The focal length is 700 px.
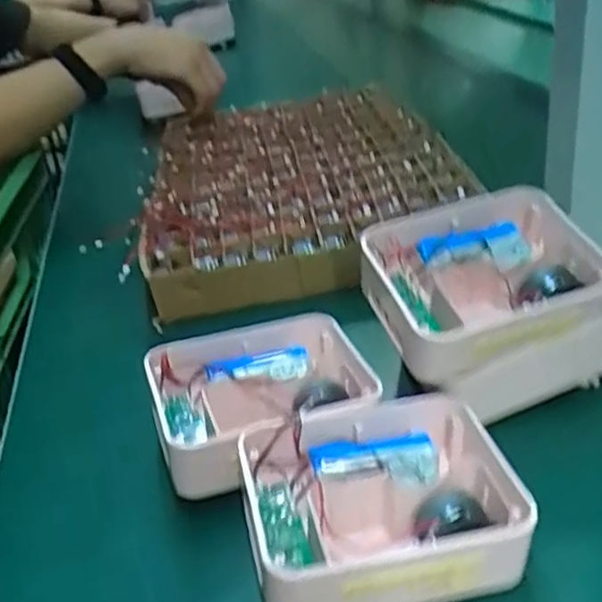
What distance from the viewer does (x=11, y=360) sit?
59.8cm

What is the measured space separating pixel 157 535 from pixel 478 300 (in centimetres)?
31.9

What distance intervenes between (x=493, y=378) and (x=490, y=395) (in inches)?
0.48

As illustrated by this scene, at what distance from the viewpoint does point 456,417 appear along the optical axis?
38.7 cm

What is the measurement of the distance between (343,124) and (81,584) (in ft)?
1.638

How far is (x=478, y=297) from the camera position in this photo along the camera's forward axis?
0.411 m

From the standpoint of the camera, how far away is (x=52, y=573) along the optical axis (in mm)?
556

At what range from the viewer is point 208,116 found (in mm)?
765

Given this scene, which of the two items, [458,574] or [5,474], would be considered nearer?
[458,574]

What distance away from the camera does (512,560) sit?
1.034ft

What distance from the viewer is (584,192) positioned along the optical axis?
1.509 ft

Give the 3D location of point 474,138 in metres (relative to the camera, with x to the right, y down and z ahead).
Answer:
(0.348, -0.326, 1.413)

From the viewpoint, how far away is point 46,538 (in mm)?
545

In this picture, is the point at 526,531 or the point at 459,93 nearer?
the point at 526,531

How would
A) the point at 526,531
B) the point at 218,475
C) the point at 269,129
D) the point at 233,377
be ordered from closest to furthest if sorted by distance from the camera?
the point at 526,531 → the point at 218,475 → the point at 233,377 → the point at 269,129

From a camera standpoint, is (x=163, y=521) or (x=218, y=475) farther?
(x=163, y=521)

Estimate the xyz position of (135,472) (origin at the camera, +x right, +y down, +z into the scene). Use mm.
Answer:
(-122, 127, 522)

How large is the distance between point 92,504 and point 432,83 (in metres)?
1.066

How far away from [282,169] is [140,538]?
1.154 ft

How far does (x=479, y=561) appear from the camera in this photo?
311mm

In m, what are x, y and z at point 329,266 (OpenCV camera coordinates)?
(0.022, -0.027, 0.548)

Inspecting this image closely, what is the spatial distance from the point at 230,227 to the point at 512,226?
0.821 feet

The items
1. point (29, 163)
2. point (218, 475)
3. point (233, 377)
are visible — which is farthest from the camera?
point (29, 163)
